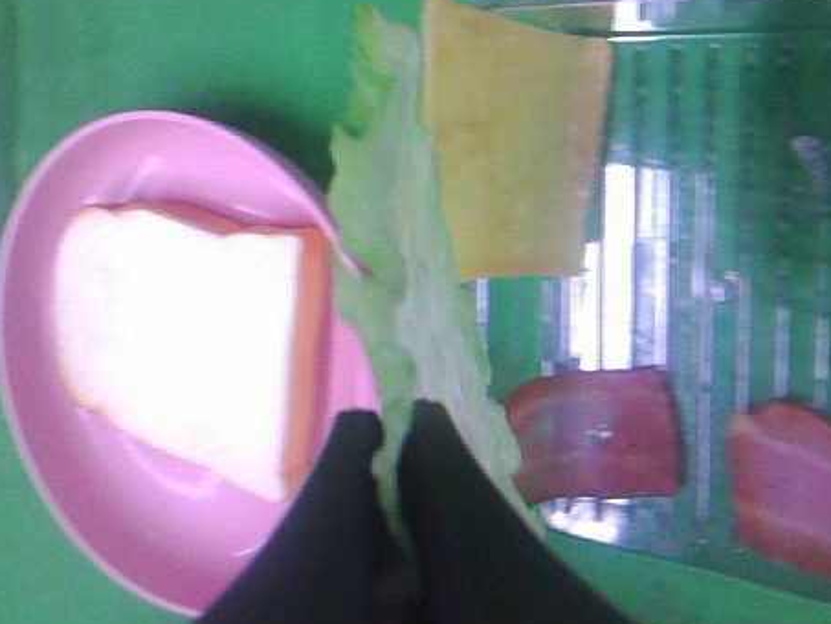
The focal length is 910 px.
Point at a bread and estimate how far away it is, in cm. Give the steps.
Location: (191, 312)
Edge pixels: (174, 455), (199, 210)
Span in pixels = sqrt((199 - 174)**2 + (455 - 210)**2) = 246 px
True span ~ 10.1 cm
Distance = focal length * true span / span in pixels = 910 * 10.1 / 246 = 37.4 cm
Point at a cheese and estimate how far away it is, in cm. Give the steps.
Location: (512, 94)
Edge pixels: (517, 21), (517, 274)
Span in pixels = 274 - 21 = 253 px
True span ~ 7.8 cm
Distance = focal length * true span / span in pixels = 910 * 7.8 / 253 = 28.1 cm
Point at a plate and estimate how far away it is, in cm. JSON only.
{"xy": [158, 520], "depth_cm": 41.2}
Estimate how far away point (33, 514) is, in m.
0.47
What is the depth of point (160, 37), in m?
0.40
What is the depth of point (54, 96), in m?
0.44
